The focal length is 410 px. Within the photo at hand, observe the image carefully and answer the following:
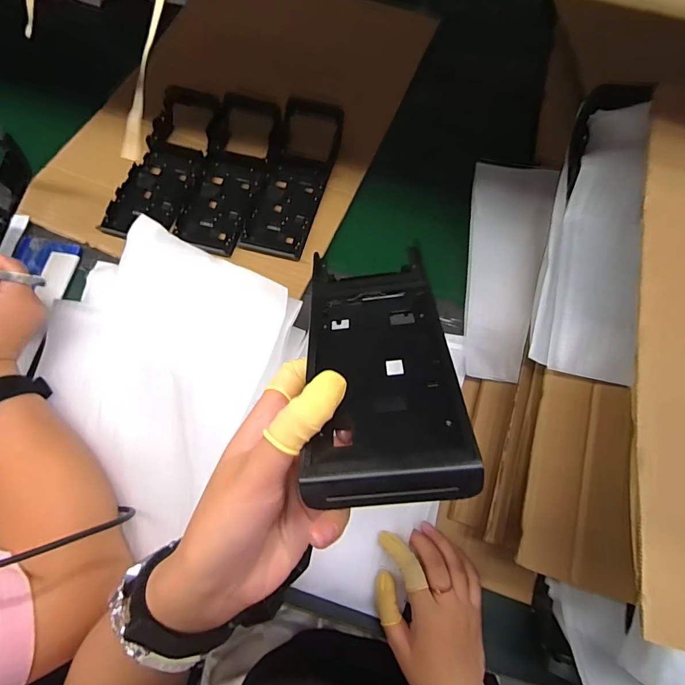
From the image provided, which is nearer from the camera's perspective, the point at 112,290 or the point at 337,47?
the point at 112,290

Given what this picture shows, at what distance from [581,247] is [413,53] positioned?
46.0 centimetres

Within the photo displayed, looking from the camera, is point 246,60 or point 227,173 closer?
point 227,173

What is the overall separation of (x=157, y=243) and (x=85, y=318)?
10.1 cm

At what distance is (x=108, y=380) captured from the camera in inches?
15.14

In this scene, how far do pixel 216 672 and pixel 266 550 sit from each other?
0.43 m

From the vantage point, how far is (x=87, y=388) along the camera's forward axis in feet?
1.26

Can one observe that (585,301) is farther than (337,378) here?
Yes

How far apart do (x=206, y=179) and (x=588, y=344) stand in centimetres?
47.8

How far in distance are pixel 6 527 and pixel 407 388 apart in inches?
12.80

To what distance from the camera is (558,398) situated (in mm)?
349

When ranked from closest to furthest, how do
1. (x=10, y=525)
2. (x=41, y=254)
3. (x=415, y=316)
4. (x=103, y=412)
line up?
(x=415, y=316) → (x=10, y=525) → (x=103, y=412) → (x=41, y=254)

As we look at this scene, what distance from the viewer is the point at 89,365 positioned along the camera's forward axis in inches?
15.37

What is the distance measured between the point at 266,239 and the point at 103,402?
0.25 m

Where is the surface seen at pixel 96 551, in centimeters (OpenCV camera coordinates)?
(-18.7, 15.9, 31.4)

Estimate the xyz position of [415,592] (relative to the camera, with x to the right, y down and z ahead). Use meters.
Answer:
(0.061, 0.209, 0.346)

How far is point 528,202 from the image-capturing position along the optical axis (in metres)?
0.49

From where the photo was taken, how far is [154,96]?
2.018 ft

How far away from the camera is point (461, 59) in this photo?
0.91 m

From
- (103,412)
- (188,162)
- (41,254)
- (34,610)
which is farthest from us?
(188,162)

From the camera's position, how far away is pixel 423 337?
23.0 centimetres

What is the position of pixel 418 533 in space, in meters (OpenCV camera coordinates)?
(0.069, 0.174, 0.377)

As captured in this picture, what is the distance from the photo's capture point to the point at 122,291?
16.15 inches
